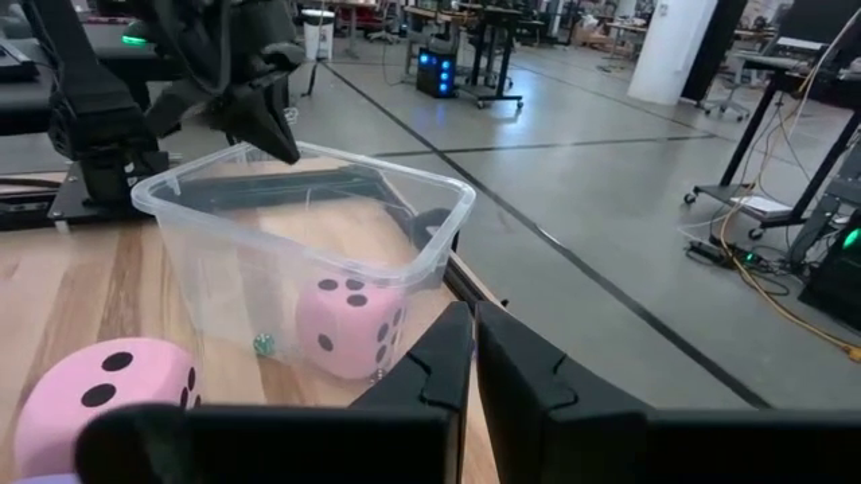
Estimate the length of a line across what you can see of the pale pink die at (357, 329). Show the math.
Actual size ≈ 8.3 cm
Edge pixels: (296, 317), (396, 338)
Size in pixels = √((396 - 296)² + (338 - 317)²) = 102 px
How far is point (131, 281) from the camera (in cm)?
47.5
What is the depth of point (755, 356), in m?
1.794
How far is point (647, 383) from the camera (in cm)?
160.3
